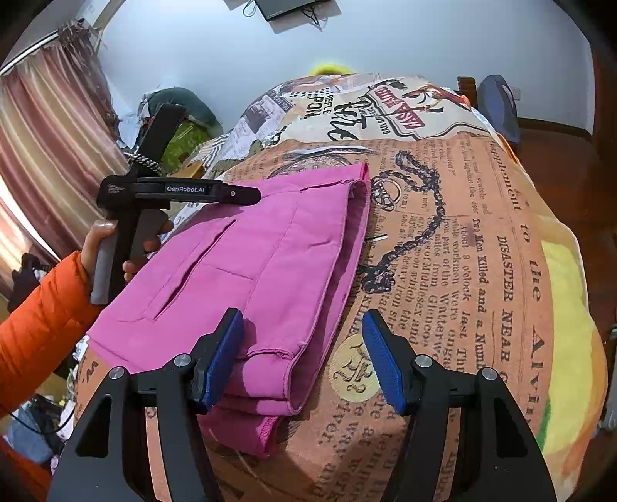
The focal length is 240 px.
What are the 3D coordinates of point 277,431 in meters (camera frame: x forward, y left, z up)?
(0.089, 0.011, -0.082)

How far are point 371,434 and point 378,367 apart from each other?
36mm

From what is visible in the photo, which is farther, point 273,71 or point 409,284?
point 273,71

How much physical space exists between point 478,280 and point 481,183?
13.7 cm

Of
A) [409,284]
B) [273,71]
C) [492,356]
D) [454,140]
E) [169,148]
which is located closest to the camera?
[492,356]

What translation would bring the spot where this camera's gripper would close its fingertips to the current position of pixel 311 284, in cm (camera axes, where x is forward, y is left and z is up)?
(0.9, -0.5, 2.0)

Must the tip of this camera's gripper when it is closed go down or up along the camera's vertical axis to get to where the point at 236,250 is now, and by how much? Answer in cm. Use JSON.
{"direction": "up", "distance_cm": 4.0}

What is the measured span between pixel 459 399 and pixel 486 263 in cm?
13.1

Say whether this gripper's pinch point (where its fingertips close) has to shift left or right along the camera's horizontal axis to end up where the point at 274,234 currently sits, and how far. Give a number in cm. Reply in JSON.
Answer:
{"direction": "left", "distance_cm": 2.1}

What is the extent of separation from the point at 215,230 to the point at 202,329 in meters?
0.10

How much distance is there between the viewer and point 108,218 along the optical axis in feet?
0.55

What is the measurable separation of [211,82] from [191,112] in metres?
0.27

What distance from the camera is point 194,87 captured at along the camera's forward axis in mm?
1311

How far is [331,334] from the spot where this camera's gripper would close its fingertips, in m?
0.02

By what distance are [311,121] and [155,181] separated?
0.34 metres

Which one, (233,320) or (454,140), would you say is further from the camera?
(454,140)

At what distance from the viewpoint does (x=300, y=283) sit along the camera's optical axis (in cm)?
13.9

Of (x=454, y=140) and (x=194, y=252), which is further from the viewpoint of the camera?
(x=454, y=140)

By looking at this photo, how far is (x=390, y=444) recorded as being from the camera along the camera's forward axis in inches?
3.08

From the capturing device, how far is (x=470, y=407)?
0.182 ft

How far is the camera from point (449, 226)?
188 millimetres

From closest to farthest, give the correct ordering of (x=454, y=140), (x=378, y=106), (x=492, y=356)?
(x=492, y=356)
(x=454, y=140)
(x=378, y=106)

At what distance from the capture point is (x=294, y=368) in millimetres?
112

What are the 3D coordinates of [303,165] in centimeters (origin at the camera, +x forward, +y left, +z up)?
(30.6, -0.3, 12.2)

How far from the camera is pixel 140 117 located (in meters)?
1.36

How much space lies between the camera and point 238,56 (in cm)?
110.5

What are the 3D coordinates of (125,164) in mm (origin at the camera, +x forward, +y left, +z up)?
(1376, 1367, 711)
